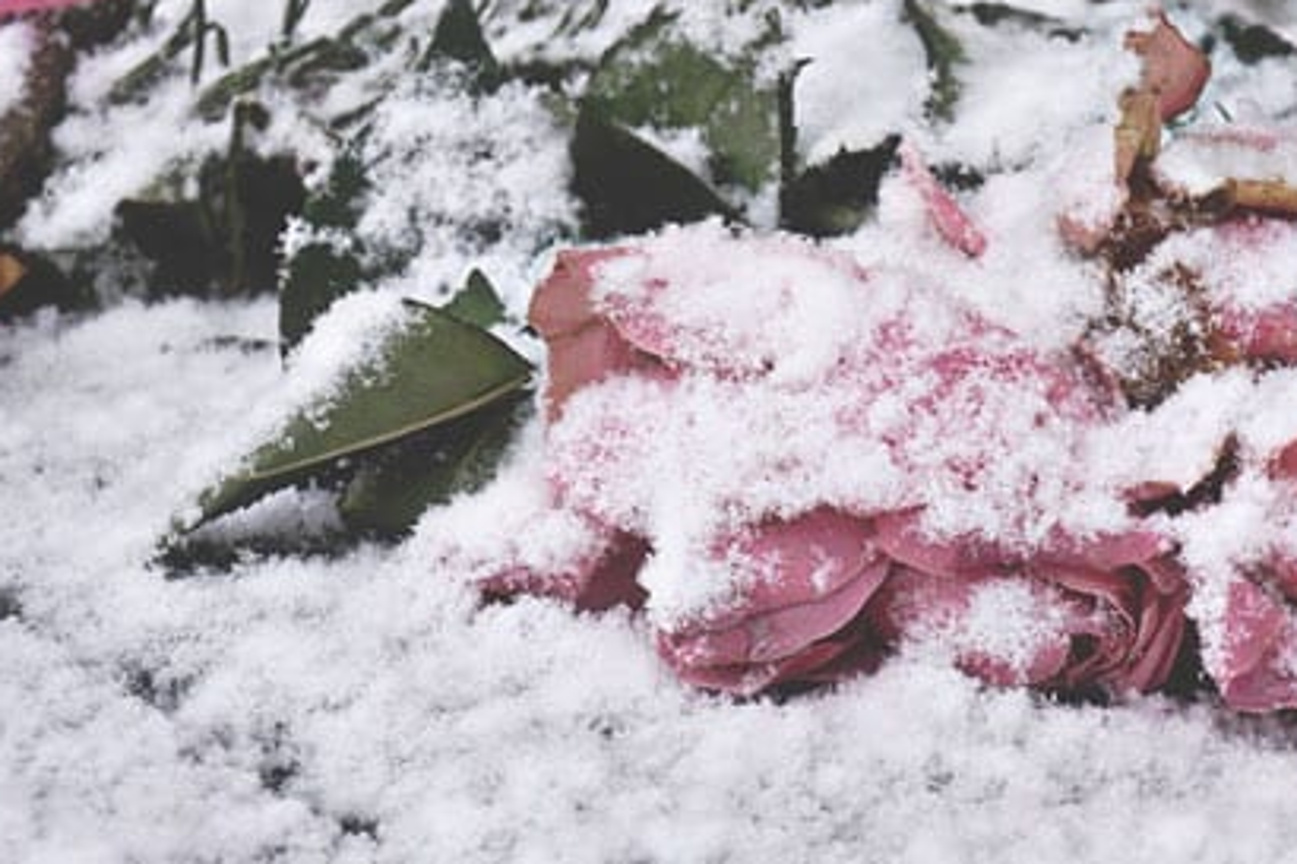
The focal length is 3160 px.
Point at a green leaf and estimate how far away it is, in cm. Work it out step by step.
Position in the image: (381, 406)
Endpoints: (188, 526), (498, 340)
Size in pixels = √((498 - 188)² + (526 - 340)²) = 362 px
Physical size ≈ 5.3 cm
Distance from the camera = focal length · physical size / size in pixels = 3160 · 5.3 / 362 = 46.3 cm
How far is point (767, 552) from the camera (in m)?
0.426
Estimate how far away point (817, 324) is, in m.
0.439
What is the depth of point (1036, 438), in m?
0.430
